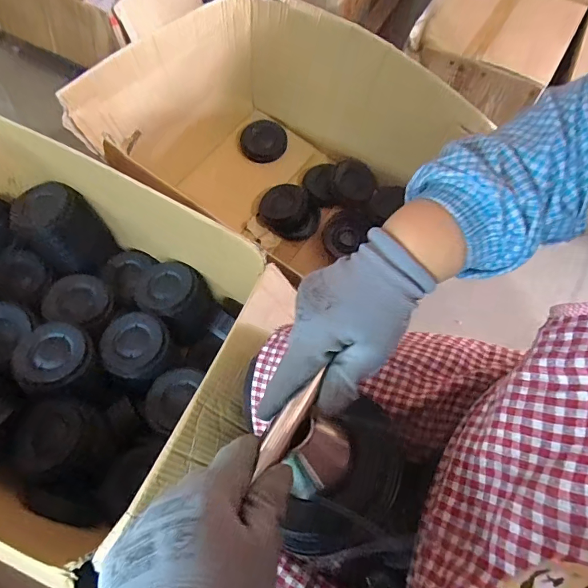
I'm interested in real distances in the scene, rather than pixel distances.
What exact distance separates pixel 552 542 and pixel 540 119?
267 millimetres

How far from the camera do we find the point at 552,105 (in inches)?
11.43

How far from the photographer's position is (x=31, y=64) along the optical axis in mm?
1788

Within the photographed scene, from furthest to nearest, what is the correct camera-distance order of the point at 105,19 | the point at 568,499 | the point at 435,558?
1. the point at 105,19
2. the point at 435,558
3. the point at 568,499

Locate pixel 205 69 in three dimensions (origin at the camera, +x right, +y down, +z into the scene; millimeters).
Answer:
(-200, -509, 929)

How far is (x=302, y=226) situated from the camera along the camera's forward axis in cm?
102.2

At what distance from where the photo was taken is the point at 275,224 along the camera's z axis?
39.47 inches

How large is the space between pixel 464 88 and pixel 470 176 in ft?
4.09

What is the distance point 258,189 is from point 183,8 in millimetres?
876

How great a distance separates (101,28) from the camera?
56.85 inches

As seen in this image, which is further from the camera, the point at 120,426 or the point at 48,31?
the point at 48,31

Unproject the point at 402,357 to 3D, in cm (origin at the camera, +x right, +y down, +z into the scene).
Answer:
(11.1, 6.5, 41.9)

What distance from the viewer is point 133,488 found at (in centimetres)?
67.6

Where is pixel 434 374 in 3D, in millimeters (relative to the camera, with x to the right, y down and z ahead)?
(141, 81, 411)

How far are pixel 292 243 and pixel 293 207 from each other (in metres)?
0.09

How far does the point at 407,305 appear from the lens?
282 mm

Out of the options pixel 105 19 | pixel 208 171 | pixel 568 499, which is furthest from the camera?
pixel 105 19

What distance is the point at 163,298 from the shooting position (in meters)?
0.80

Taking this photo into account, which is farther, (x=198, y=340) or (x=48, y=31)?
(x=48, y=31)

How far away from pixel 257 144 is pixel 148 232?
42.2cm

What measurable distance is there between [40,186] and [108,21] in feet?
3.21

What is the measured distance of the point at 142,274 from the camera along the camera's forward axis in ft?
2.76

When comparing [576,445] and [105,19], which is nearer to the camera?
[576,445]
